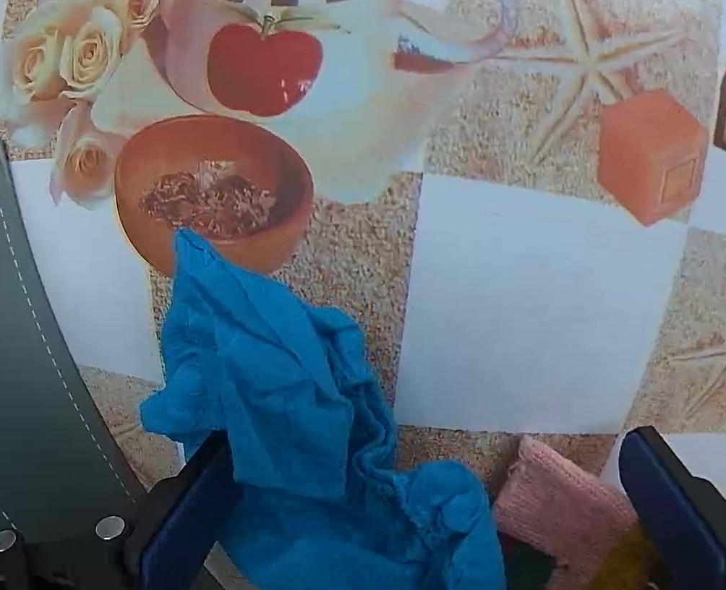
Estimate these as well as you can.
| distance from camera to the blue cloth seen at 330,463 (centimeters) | 8.9 |
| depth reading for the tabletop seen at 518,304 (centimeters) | 9.7 |
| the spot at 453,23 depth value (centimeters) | 7.7 |
